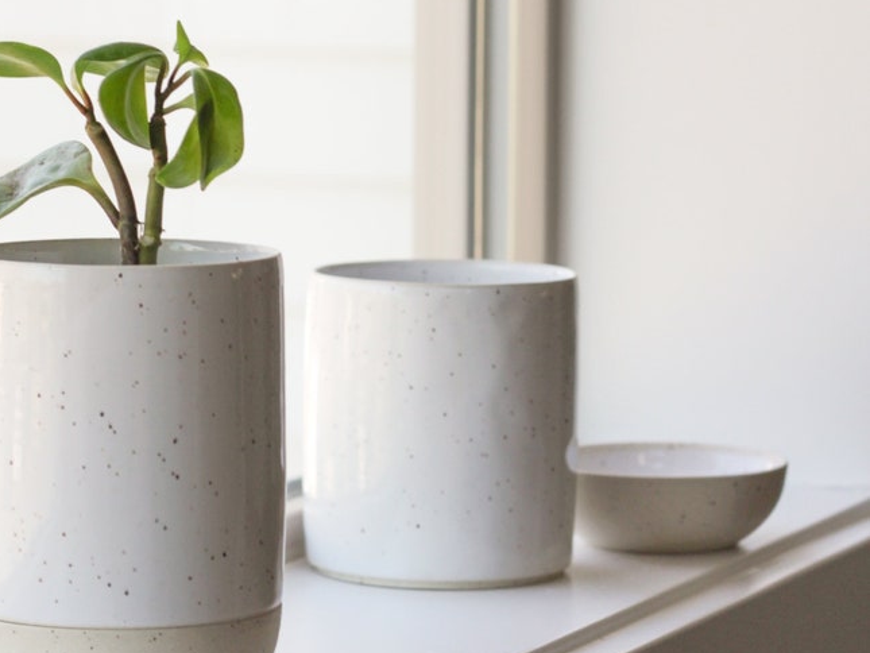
At full length, the small shallow dish near (673,494) measures close to 9.1 cm.
Judging from the image, the dish interior near (672,459) is about 10.1 cm long.
From the viewpoint of this photo, the small shallow dish near (673,494) is 129.5 cm away.
